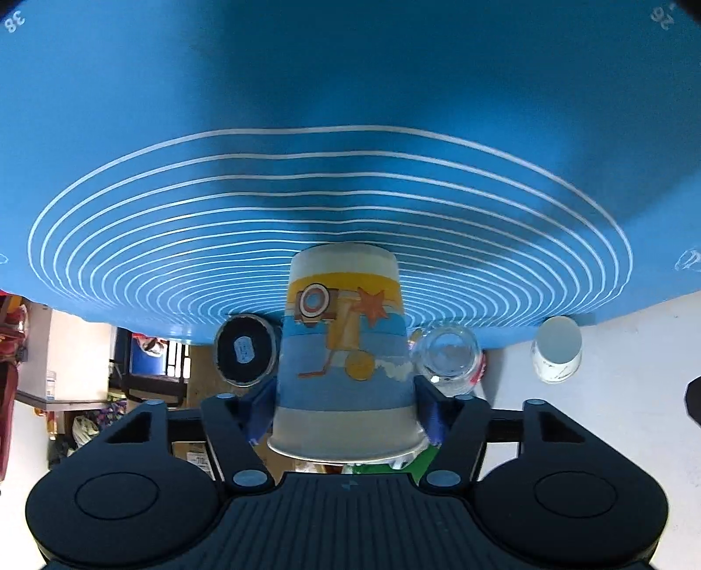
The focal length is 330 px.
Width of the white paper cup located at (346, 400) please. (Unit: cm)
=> Roughly 4.8 cm.
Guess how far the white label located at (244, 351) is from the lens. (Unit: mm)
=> Roughly 275 mm.
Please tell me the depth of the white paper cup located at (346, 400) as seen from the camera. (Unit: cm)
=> Roughly 10.4 cm.
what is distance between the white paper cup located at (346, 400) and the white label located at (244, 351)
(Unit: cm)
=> Roughly 19.4 cm.
